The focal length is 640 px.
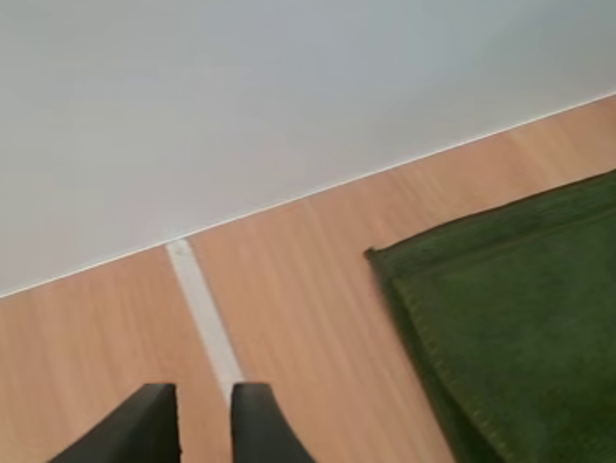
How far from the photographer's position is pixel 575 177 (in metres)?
0.37

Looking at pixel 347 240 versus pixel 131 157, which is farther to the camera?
pixel 347 240

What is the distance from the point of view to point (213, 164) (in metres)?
0.28

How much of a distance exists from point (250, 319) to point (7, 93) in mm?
159

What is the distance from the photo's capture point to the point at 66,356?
0.30m

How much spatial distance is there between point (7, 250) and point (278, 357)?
0.13 meters

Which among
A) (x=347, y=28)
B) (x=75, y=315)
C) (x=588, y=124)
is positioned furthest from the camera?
(x=588, y=124)

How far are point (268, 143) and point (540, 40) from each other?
0.446 feet

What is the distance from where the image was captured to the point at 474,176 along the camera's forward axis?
365 millimetres

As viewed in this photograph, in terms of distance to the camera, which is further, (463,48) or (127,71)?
(463,48)

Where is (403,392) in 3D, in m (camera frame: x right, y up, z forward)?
(0.045, -0.077, 0.308)

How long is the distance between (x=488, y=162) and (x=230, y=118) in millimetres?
173

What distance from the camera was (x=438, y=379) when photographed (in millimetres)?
311

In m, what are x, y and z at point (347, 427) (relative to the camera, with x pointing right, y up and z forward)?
(0.018, -0.091, 0.298)

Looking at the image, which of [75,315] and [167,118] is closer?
[167,118]

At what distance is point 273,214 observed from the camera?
13.38 inches

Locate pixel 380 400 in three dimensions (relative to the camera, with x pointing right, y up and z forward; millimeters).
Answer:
(34, -80, 305)

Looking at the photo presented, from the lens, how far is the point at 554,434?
305 millimetres

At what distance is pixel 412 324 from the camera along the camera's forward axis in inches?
12.67

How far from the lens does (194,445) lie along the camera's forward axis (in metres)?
0.29

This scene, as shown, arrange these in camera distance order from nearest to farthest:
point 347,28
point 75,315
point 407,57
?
1. point 347,28
2. point 407,57
3. point 75,315

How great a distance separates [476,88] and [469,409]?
6.08 inches

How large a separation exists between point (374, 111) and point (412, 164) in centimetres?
7.4
